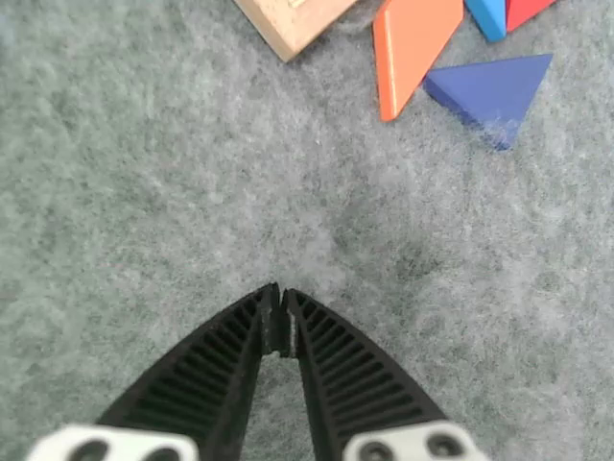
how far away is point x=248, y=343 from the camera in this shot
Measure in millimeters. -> 102 millimeters.
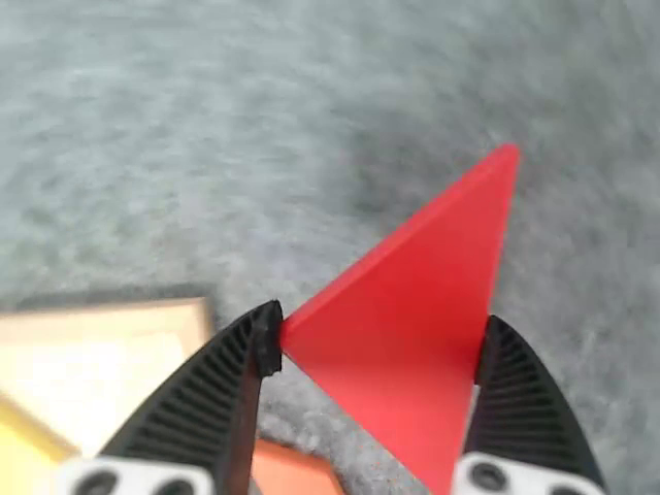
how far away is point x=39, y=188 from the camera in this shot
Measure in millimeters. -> 166 millimeters.
